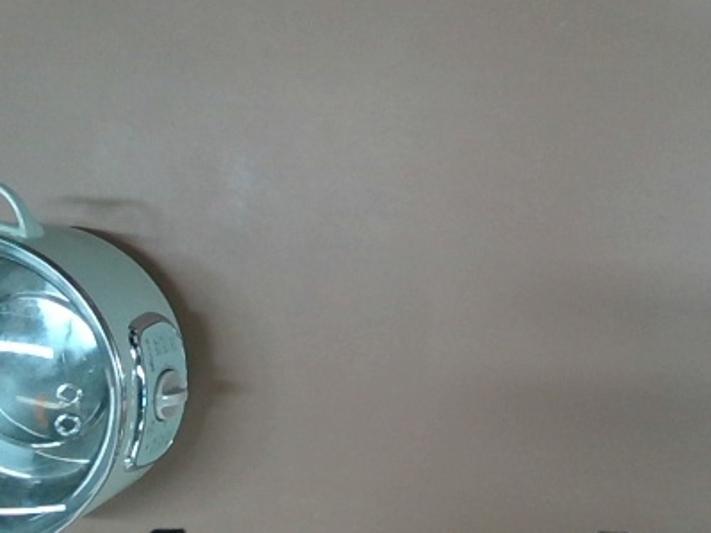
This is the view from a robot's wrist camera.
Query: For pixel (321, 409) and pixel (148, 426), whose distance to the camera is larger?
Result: pixel (321, 409)
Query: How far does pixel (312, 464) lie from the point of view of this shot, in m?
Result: 0.629 meters
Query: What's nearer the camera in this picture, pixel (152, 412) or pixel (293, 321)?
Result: pixel (152, 412)
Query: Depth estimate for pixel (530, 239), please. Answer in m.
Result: 0.598 meters
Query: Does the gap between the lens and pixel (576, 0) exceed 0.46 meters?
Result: yes
